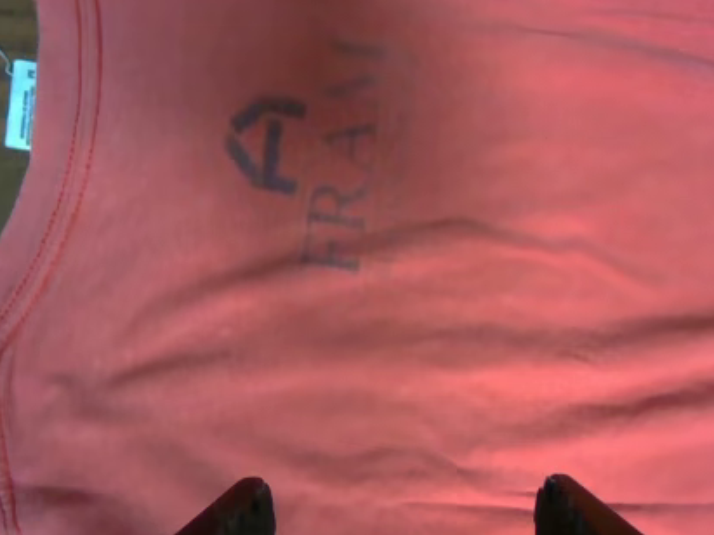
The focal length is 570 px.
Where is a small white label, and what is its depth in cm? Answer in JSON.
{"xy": [25, 70], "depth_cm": 20.6}
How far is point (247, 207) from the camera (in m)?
0.22
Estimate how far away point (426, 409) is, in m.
0.23
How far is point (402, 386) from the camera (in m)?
0.23
